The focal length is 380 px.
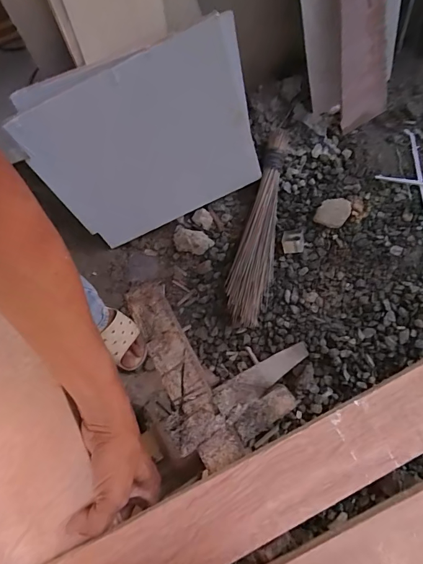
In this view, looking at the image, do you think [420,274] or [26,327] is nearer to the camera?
[26,327]

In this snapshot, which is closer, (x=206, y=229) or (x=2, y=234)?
(x=2, y=234)

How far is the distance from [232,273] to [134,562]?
727 mm

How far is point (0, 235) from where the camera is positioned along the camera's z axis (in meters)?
0.264

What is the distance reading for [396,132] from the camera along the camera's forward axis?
0.993 meters

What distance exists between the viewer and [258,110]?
43.95 inches

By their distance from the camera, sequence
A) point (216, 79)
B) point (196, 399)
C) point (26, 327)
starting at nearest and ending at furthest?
point (26, 327) → point (196, 399) → point (216, 79)

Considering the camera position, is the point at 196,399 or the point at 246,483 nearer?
the point at 246,483

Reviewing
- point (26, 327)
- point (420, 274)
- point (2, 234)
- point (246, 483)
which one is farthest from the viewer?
point (420, 274)

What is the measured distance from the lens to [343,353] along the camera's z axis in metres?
0.930

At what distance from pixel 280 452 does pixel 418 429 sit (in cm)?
12.4

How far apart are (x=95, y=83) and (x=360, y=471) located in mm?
873

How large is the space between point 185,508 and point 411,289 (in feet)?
2.595

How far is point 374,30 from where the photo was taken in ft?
2.707

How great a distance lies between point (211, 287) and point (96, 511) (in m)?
0.741

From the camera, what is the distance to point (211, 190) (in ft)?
3.328

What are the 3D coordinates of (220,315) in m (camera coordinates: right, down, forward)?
(0.024, 0.089, 1.011)

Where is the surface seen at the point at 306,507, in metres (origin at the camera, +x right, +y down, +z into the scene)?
(0.081, 0.194, 0.324)

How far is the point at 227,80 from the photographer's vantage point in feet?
2.612

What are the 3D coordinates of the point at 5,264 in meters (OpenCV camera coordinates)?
(-0.149, -0.012, 0.273)

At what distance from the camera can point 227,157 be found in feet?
3.099

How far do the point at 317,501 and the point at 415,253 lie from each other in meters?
0.763

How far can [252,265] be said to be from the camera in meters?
0.928
